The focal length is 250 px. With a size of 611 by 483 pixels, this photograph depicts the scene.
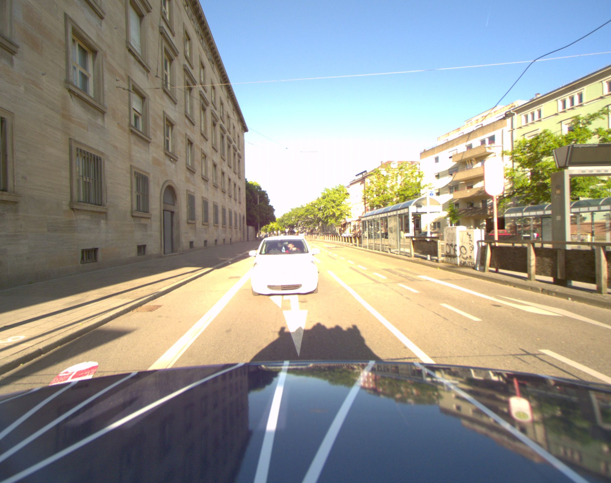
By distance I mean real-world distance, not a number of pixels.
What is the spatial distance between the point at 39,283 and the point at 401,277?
11307mm

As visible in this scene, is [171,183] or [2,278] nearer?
[2,278]

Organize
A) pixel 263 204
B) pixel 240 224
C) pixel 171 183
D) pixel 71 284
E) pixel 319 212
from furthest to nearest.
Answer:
pixel 319 212, pixel 263 204, pixel 240 224, pixel 171 183, pixel 71 284

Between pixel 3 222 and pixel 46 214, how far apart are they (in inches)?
47.1

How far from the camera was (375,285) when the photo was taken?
7.78 metres

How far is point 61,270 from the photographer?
7.76 m

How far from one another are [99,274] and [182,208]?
885cm

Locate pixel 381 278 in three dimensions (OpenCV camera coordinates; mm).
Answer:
(2589, 1259, 8924)

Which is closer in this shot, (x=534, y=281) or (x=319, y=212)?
(x=534, y=281)

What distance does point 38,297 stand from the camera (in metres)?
5.99

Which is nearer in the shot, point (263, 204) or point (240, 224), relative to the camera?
point (240, 224)

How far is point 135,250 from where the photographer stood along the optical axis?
11687 millimetres

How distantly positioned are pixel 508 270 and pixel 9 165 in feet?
45.7

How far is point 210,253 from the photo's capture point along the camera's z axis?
19.2m

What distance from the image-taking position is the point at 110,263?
9996mm

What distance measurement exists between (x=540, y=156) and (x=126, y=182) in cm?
3364

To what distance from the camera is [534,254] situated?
6.74 metres

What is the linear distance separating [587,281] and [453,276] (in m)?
3.34

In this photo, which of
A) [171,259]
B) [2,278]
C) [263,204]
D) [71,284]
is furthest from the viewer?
[263,204]

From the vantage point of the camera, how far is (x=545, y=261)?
21.4ft

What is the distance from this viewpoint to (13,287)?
627 centimetres

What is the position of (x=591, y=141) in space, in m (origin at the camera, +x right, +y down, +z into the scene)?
(27.76, -9.76, 26.53)

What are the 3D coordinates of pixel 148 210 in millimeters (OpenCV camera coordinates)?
(-8304, -1649, 12698)
